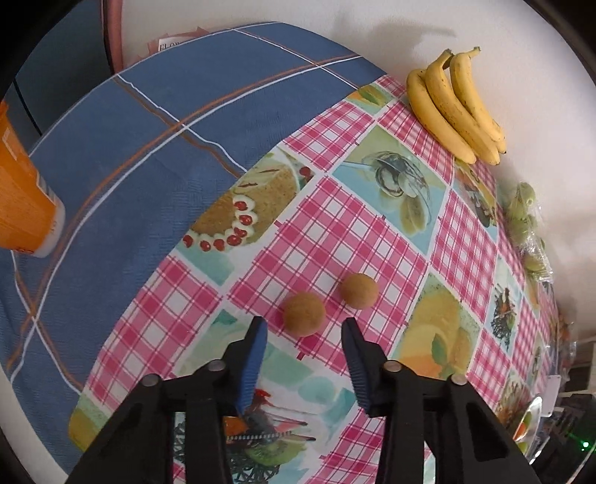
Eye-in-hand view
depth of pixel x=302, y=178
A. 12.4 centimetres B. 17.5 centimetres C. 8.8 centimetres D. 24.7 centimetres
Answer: B.
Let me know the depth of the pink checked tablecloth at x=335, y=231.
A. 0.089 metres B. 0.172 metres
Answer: B.
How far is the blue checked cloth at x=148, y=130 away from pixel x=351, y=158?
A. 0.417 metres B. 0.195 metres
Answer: B.
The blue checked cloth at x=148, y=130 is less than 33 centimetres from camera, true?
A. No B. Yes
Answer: B.
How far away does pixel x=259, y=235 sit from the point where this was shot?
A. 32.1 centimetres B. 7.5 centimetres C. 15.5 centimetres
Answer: C.
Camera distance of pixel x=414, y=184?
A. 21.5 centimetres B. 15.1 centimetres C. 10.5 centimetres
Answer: A.
